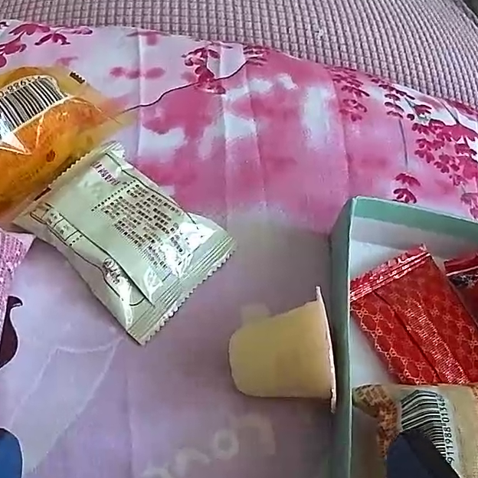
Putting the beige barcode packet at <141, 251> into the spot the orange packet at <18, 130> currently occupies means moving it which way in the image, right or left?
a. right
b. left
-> b.
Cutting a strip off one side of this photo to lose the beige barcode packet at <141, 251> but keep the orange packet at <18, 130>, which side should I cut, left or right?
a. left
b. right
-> b.
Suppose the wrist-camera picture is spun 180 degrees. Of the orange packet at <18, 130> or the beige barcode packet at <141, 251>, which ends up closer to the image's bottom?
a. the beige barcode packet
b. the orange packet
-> b.
